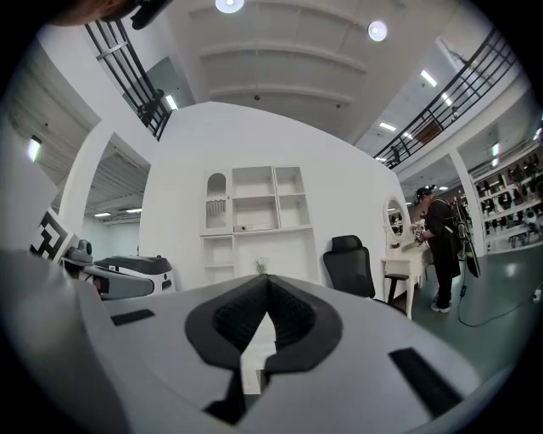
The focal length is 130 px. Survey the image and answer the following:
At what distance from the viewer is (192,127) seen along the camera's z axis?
1.615 metres

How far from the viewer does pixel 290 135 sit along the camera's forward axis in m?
1.677

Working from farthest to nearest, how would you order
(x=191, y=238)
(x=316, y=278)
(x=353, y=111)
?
(x=353, y=111)
(x=191, y=238)
(x=316, y=278)

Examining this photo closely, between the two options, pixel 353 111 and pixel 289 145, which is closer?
pixel 289 145

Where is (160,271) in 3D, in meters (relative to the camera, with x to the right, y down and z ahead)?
(-0.919, 0.485, 0.820)

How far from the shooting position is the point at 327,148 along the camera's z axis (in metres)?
1.674

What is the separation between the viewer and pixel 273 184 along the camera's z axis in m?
1.181

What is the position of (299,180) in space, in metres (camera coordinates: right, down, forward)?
(0.296, -0.345, 1.303)

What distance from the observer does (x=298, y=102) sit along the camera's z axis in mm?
3741

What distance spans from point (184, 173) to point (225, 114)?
1.225 metres

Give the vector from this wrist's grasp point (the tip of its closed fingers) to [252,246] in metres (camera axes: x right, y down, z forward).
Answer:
(-0.181, 0.278, 1.168)

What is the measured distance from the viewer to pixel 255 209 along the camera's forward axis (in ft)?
4.469

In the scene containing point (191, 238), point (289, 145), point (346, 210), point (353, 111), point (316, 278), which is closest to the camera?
point (316, 278)

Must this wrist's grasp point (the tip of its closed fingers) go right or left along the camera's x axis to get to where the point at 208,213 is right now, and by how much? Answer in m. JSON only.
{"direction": "left", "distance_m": 0.546}

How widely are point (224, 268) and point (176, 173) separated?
4.373 ft

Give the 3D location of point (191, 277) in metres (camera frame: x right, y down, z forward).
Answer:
(-0.823, 0.662, 1.122)

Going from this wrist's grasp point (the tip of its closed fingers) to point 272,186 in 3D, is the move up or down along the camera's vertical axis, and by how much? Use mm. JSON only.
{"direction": "up", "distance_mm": 319}

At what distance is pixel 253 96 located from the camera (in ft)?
11.659

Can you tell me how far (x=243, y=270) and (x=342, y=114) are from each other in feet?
19.736

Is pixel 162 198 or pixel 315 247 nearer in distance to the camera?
pixel 315 247

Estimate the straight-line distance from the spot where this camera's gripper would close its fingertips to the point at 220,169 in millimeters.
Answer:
1273

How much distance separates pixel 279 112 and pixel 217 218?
16.045ft

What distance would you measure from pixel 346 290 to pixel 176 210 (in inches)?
79.22

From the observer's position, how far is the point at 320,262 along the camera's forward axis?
1.241 metres

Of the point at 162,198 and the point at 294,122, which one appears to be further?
the point at 294,122

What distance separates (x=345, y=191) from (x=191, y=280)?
208.2 centimetres

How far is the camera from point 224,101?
364.9 centimetres
